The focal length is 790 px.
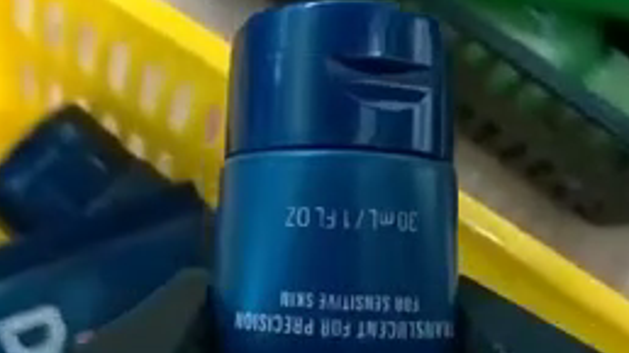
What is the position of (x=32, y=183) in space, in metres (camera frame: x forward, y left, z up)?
(0.141, 0.052, -0.001)

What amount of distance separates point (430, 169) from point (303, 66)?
0.063 ft

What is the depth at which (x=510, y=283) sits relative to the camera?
0.429 ft

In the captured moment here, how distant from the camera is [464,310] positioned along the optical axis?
94 millimetres

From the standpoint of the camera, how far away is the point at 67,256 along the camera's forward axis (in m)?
0.133

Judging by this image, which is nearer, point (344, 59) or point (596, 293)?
point (344, 59)

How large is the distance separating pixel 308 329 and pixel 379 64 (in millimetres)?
32

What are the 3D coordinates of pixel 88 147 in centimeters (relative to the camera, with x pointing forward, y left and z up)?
(14.6, 4.3, 0.6)

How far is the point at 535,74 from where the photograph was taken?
0.146 meters

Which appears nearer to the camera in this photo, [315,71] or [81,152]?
[315,71]

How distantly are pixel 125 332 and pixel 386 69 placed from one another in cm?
4.2

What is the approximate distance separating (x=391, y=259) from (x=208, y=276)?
0.026 m

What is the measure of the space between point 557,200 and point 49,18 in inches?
4.83

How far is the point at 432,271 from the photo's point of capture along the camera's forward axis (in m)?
0.092

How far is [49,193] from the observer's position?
0.461 ft

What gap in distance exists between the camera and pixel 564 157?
0.561 ft

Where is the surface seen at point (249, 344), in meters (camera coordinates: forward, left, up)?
(0.088, 0.007, -0.019)

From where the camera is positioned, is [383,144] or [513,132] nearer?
[383,144]

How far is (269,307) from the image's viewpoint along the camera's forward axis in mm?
88

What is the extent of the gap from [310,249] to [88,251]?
6.0 centimetres

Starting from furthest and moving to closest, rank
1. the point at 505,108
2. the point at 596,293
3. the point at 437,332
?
the point at 505,108 → the point at 596,293 → the point at 437,332

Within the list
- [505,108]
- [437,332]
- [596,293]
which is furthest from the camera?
[505,108]

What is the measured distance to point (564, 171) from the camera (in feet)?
0.580
